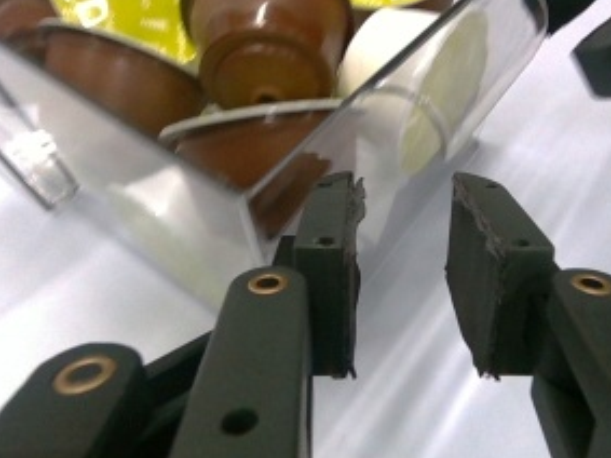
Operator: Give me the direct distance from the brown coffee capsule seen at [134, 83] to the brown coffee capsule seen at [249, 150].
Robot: 52 mm
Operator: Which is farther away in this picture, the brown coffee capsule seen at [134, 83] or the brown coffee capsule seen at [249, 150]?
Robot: the brown coffee capsule seen at [134, 83]
